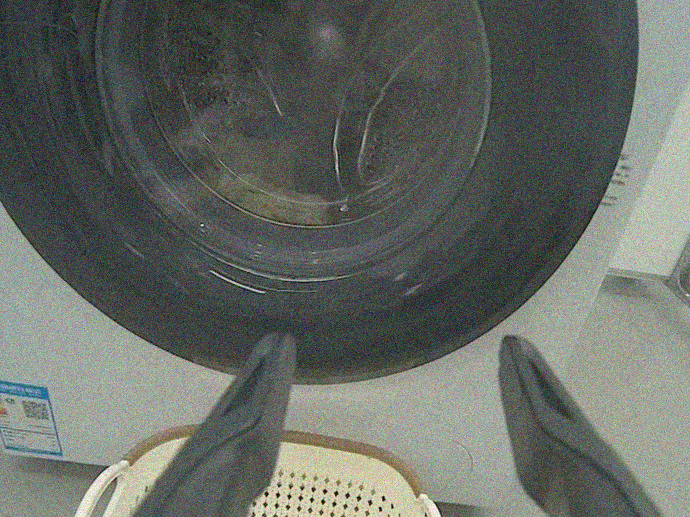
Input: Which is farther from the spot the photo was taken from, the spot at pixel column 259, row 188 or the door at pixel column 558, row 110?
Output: The spot at pixel column 259, row 188.
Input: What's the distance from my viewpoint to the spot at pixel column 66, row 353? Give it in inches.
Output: ~21.2 inches.
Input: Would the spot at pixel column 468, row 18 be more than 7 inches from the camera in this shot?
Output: Yes.
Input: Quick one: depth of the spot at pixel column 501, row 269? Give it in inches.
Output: ~16.8 inches.
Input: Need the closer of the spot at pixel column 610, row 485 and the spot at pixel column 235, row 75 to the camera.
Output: The spot at pixel column 610, row 485.
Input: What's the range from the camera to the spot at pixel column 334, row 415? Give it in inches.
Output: ~22.1 inches.
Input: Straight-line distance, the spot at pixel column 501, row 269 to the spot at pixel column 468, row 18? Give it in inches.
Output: ~7.6 inches.
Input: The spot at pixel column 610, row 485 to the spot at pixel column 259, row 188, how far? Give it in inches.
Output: ~17.4 inches.
